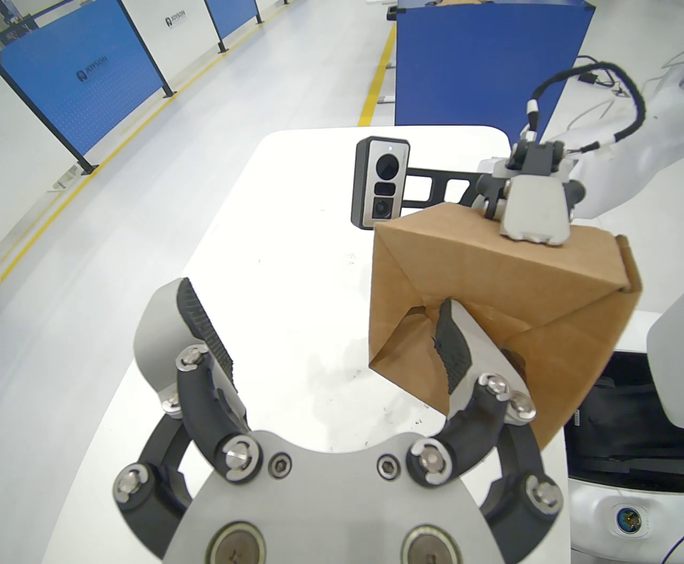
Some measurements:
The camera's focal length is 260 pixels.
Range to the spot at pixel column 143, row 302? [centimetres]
132.6 cm.

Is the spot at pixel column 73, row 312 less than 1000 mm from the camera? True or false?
False.

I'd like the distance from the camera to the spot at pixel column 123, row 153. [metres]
2.278 m.

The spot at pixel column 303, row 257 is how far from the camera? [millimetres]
452 mm.

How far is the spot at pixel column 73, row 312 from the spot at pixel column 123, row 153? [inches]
68.8 in.

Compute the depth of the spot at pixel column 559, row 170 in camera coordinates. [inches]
4.9 in.

